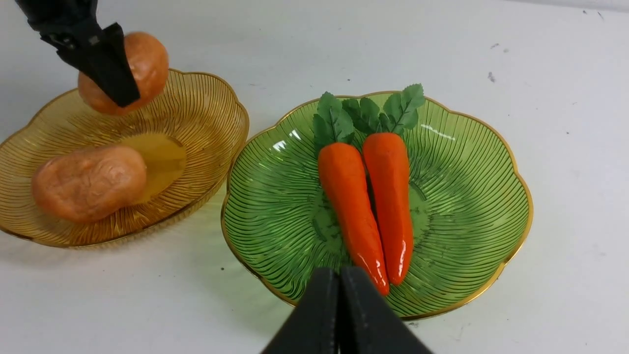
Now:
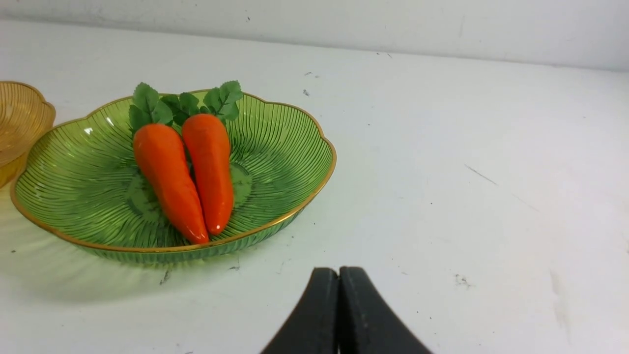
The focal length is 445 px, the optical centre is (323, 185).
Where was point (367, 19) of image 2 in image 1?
out of view
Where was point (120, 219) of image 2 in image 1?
[306, 245]
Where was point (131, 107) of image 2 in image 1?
[315, 116]
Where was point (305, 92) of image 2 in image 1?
[491, 77]
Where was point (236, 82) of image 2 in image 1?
[418, 86]
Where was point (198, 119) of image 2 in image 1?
[380, 141]
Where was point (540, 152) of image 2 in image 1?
out of view
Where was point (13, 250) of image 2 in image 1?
[222, 268]
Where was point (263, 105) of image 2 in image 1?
[446, 114]
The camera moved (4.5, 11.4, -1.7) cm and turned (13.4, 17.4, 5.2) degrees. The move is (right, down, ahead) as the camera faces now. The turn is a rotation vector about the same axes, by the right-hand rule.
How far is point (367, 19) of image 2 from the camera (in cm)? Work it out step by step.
Match in image 1: out of view, so can't triangulate
Estimated depth: about 72.3 cm
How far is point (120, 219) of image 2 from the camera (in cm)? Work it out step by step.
Match in image 1: (306, 245)
Lens distortion: small
With the camera's turn undone = (306, 245) rotated by (-13.4, -17.4, -5.2) degrees = (170, 373)
Disparity in y = 373 - 219 = 154 px
Pixels from centre = 373 - 185 = 188 px
Depth = (focal length * move down - pixels from centre * move ahead) / disparity = (445 * 11.4 - 188 * (-1.7)) / 154 = (5073 - (-319.6)) / 154 = 5392.6 / 154 = 35.0 cm
